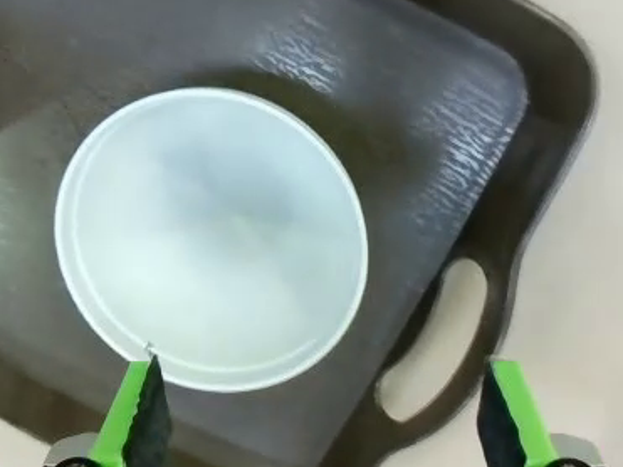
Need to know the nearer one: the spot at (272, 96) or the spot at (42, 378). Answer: spot at (272, 96)
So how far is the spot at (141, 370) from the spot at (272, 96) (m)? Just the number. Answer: 0.145
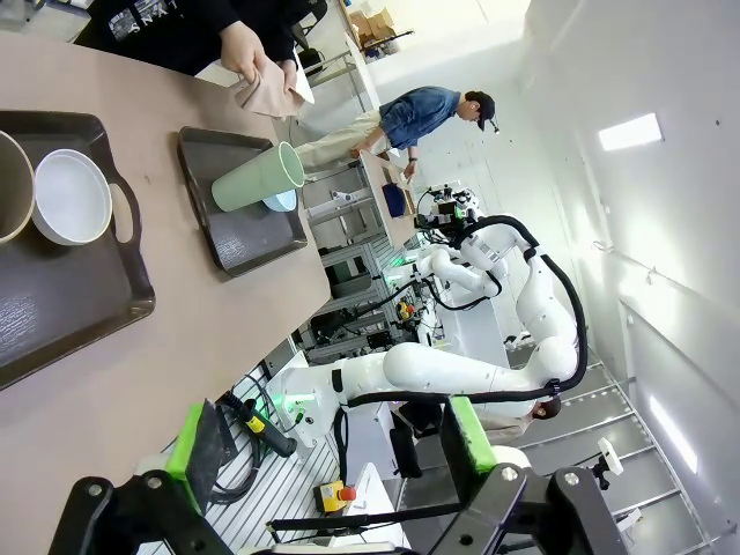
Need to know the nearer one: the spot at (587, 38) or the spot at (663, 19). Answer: spot at (663, 19)
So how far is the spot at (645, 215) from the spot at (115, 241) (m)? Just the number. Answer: 2.953
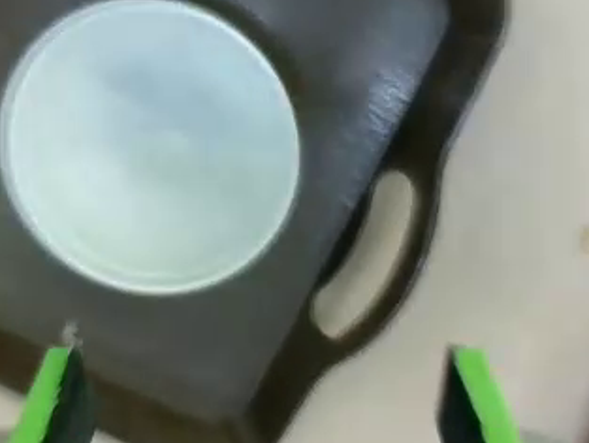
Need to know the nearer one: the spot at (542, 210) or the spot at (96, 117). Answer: spot at (96, 117)
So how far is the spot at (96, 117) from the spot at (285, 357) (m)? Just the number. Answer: 0.151
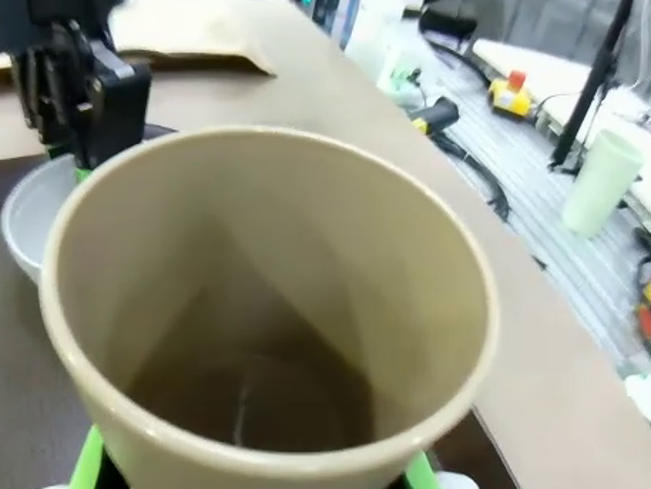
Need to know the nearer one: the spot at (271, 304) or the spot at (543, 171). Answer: spot at (271, 304)
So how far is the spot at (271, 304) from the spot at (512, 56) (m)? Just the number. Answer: 1.244
